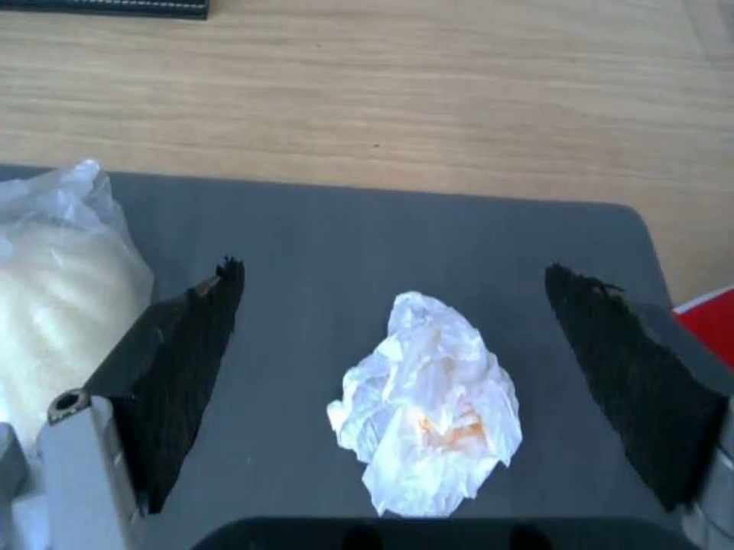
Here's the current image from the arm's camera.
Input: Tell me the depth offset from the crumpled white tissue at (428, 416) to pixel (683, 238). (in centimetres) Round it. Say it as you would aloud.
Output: Ten centimetres
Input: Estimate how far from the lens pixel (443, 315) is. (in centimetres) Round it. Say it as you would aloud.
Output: Eighteen centimetres
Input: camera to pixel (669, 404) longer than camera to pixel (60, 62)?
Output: No
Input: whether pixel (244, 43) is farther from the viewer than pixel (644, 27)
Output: No
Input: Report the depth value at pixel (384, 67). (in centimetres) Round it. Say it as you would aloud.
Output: Twenty-eight centimetres
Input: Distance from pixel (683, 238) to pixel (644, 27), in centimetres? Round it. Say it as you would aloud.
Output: Eighteen centimetres
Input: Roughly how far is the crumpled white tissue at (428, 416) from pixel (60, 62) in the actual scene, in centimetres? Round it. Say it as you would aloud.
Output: Thirty centimetres
